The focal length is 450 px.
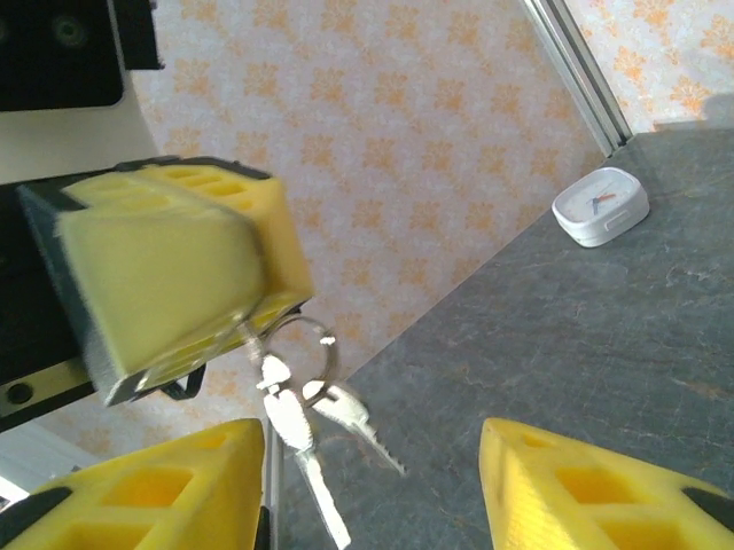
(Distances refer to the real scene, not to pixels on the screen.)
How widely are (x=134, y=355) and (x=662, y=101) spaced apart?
757 millimetres

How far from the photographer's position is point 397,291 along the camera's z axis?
747 millimetres

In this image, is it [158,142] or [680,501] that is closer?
[680,501]

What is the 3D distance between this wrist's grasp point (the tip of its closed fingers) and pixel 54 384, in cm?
10.1

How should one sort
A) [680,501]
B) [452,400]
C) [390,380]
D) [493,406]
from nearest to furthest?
[680,501]
[493,406]
[452,400]
[390,380]

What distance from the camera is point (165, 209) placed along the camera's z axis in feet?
0.29

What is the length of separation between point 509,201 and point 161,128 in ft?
1.79

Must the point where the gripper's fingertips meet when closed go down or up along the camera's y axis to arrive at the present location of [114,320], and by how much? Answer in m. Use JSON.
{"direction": "up", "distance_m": 0.026}

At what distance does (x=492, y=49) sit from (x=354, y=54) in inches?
8.43

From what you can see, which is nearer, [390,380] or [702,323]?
[702,323]

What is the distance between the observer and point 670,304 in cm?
39.2

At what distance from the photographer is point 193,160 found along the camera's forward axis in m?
0.14

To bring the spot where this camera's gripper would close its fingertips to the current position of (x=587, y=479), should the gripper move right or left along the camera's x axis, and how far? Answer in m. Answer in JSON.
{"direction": "right", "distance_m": 0.034}

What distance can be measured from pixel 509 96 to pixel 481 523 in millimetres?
607

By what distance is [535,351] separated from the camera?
45.9 centimetres

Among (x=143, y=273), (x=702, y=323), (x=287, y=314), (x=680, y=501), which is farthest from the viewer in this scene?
(x=702, y=323)

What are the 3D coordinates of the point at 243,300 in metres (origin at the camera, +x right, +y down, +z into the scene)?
(-0.024, 0.005, 0.083)

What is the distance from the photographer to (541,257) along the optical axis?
585 millimetres

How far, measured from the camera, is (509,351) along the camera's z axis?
0.48m

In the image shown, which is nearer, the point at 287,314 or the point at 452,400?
the point at 287,314

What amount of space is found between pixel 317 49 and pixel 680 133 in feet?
1.68

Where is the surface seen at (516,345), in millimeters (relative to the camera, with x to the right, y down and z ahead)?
(157, 80, 484)

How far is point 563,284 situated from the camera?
0.51m

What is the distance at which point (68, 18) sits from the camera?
12.3 cm

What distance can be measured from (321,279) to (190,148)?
0.27m

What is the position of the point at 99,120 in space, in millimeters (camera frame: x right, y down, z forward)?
(-84, -47, 138)

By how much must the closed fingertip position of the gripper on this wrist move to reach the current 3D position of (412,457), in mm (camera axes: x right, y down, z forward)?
(41, 155, 362)
